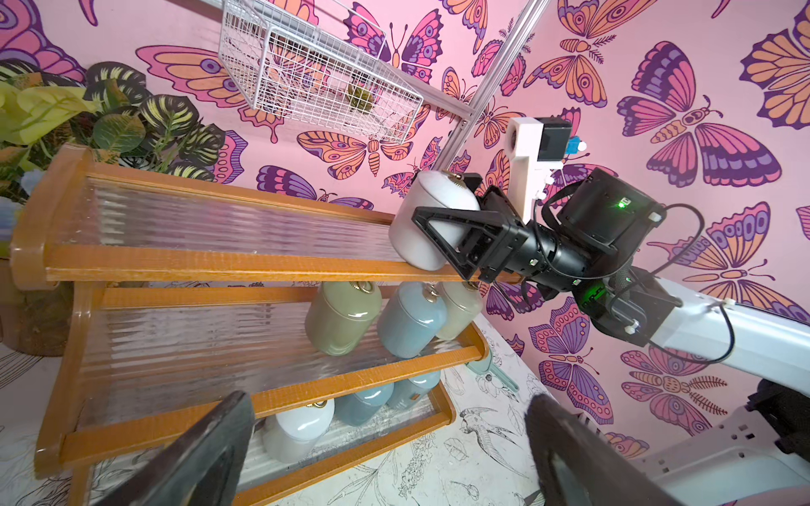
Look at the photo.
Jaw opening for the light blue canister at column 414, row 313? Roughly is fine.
101 millimeters.
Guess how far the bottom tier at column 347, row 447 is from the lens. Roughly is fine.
427 millimeters.
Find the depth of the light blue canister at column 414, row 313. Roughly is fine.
353 millimeters.
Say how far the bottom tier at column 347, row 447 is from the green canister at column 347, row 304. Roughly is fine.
254 millimeters.
